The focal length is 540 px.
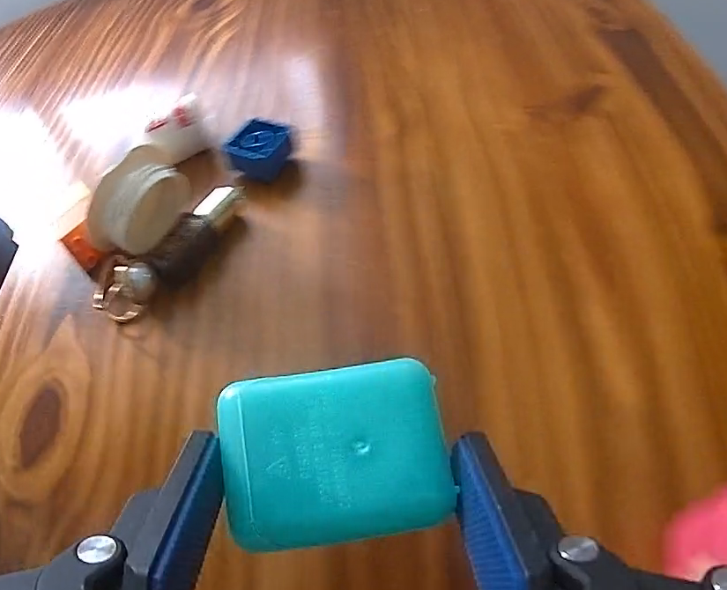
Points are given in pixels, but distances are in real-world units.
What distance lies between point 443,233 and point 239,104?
19.3cm

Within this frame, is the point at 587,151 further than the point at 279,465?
Yes

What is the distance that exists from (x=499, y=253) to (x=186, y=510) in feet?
0.706

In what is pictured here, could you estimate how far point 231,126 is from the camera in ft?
1.165

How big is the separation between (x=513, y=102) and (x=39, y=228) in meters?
0.334

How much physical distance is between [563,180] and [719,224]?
0.097m

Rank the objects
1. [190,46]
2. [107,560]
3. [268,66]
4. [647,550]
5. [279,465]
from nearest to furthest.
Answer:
[107,560]
[279,465]
[647,550]
[268,66]
[190,46]

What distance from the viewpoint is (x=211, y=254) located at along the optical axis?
287 millimetres

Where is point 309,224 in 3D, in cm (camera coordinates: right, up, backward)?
(-2.9, 3.8, -29.2)

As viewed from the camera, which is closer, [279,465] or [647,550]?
[279,465]

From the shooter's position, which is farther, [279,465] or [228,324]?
[228,324]

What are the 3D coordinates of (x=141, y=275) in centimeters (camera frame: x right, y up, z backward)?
(-11.3, 1.1, -26.2)

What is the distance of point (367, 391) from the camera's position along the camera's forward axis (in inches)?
4.58

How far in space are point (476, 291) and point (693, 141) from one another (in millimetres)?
197

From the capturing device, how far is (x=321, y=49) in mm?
399

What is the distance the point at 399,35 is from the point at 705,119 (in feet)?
0.796

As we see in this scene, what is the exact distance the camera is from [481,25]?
39.8cm

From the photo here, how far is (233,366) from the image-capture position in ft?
0.812

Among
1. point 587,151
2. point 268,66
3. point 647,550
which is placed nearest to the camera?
point 647,550

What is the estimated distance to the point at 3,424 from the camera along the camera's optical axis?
0.243m

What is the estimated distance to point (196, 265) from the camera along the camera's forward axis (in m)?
0.279

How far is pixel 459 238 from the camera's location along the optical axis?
0.274 metres

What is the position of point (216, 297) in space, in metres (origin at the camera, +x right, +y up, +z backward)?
(-0.075, -0.001, -0.272)
